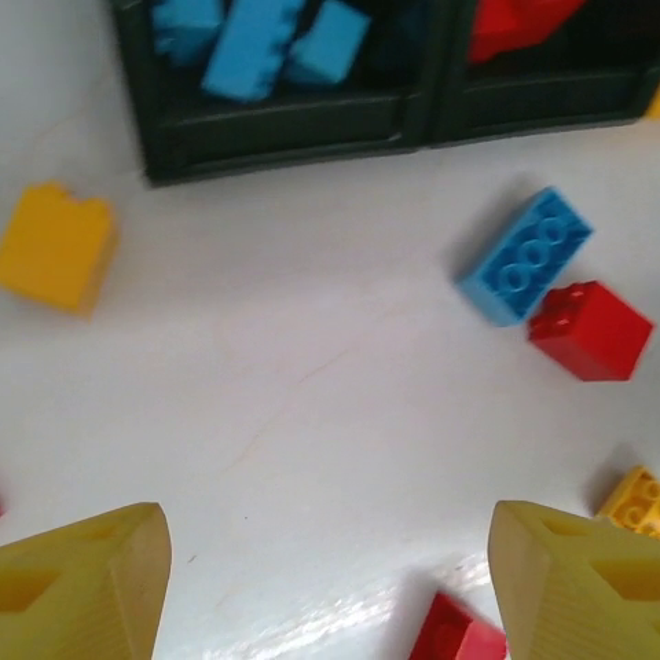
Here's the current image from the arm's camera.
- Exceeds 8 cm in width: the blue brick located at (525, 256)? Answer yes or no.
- No
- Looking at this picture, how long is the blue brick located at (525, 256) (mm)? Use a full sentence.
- Lengthwise, the blue brick located at (525, 256) comes in at around 67 mm.
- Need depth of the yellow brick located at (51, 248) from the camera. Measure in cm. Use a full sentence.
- The depth of the yellow brick located at (51, 248) is 19 cm.
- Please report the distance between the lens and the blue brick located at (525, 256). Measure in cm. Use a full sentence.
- The blue brick located at (525, 256) appears at a camera distance of 26 cm.
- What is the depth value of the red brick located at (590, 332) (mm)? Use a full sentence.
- Looking through the camera, the red brick located at (590, 332) is about 244 mm away.
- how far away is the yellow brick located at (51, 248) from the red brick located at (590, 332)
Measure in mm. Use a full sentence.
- Measured in 3D, the distance from the red brick located at (590, 332) to the yellow brick located at (51, 248) is 227 mm.
